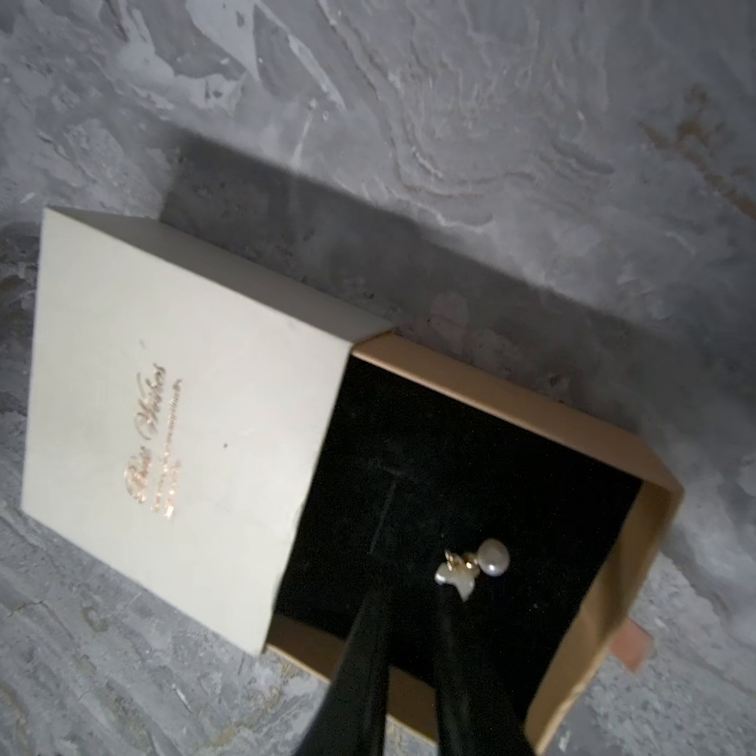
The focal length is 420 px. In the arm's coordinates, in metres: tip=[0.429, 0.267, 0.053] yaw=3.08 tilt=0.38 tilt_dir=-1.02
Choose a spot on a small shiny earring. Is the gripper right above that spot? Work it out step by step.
Small shiny earring: pixel (457, 573)
Where the gripper would land: (439, 546)
Error right in the image ~ 0.006 m
Error up in the image ~ -0.004 m
Image right, in the arm's axes = (cos(yaw), sin(yaw)) = (cos(3.08), sin(3.08)) = (-0.998, 0.062)
Image up, in the arm's axes = (-sin(yaw), cos(yaw)) = (-0.062, -0.998)
Move = error right * image right + error up * image up = 0.006 * (-0.998, 0.062) + (-0.004) * (-0.062, -0.998) = (-0.006, 0.004) m
New position = tip + move = (0.429, 0.267) + (-0.006, 0.004) = (0.423, 0.271) m
Distance to move = sqrt((-0.006)**2 + 0.004**2) = 0.007 m
Lined up (within 0.02 m)? 0.007 < 0.02, so yes
